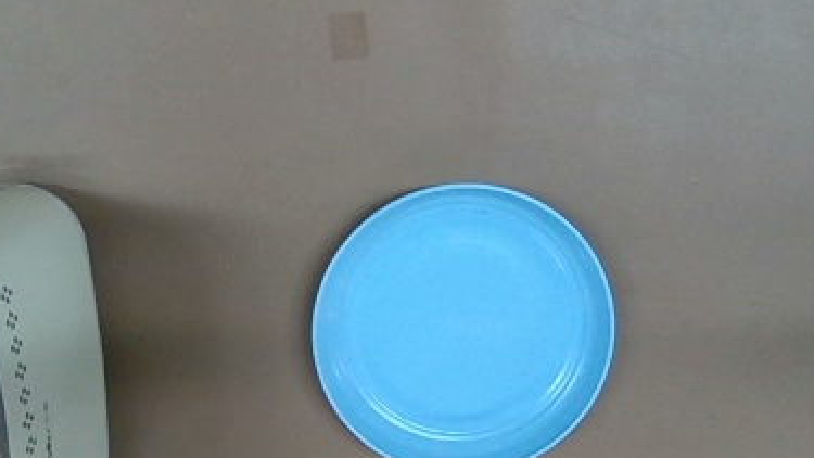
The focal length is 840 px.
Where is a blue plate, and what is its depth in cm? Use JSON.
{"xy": [465, 322], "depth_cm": 56.6}
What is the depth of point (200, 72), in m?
0.543
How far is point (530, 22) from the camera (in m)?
0.543
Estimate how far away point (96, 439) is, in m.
0.529
